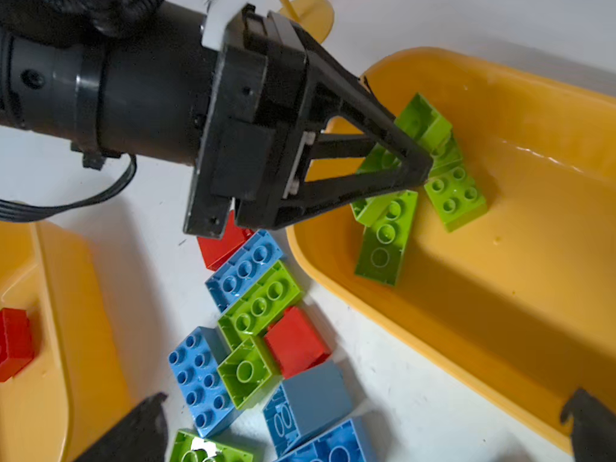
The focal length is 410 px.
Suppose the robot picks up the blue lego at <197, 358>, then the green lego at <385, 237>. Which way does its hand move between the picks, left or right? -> right
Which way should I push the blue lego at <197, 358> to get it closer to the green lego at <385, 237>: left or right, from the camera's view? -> right
